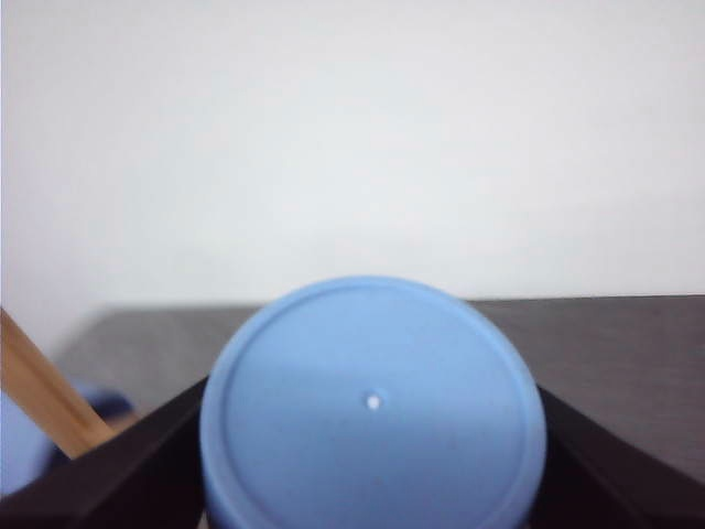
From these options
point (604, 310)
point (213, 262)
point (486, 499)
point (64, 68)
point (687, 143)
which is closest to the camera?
point (486, 499)

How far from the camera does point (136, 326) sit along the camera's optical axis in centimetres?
88.6

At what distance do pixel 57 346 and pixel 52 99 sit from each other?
1.574 feet

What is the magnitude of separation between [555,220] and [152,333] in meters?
0.661

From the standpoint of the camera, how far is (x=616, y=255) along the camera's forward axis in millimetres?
523

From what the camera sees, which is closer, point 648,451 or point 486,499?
point 486,499

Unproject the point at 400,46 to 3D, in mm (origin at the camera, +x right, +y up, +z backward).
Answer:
(37, 210, -484)

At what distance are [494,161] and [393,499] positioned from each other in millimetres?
487

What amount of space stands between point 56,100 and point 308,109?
37.5 centimetres

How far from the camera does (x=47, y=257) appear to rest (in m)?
0.896

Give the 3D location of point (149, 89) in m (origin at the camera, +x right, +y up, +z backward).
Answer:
(-0.263, 0.214, -0.619)

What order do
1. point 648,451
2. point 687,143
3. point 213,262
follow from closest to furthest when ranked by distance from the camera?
point 648,451
point 687,143
point 213,262

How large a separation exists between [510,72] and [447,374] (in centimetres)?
44.0

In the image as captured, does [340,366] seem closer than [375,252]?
Yes

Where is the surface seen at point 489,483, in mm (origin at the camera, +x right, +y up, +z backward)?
(19, -33, -74)

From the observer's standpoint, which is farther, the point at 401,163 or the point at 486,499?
the point at 401,163

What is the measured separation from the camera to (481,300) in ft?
1.994

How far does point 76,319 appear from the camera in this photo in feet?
3.257

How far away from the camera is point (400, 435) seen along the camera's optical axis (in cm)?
7.9

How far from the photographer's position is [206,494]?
78mm

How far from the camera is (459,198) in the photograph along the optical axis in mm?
560

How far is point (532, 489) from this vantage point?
7.5cm

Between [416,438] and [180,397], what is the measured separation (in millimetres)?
54
